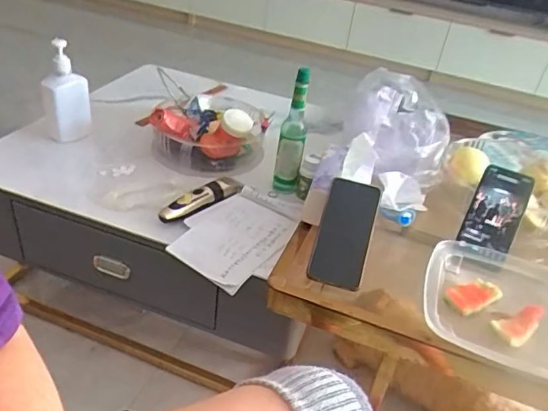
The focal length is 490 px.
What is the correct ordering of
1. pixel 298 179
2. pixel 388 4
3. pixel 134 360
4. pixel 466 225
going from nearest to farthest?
pixel 466 225
pixel 298 179
pixel 134 360
pixel 388 4

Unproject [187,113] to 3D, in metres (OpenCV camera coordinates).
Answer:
(-0.190, -0.201, 1.070)

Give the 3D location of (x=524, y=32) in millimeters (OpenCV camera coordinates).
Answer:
(1129, -780, 2196)

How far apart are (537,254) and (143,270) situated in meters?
0.689

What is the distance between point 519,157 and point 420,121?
16.86 inches

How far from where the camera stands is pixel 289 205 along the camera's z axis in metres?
0.930

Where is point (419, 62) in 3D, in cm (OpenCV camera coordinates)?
(81.1, -79.3, 270.7)

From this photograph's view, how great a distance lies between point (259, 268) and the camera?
78.0 centimetres

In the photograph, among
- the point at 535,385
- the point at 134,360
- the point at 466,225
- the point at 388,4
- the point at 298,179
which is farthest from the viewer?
the point at 388,4

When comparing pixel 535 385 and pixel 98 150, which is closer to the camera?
pixel 535 385

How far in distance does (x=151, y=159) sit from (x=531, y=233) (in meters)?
0.734

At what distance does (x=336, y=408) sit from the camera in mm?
417

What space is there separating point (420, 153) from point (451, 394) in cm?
48.2

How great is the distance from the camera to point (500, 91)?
88.72 inches

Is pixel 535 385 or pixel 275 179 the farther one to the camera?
pixel 275 179

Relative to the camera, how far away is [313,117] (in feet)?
4.358

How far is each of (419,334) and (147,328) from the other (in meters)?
0.724

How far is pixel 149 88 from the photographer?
1206 mm

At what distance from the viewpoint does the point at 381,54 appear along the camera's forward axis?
256.0 cm

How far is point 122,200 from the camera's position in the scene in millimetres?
884

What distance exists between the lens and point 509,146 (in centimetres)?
110.0

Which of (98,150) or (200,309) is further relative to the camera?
(98,150)

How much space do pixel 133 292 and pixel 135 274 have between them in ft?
0.166
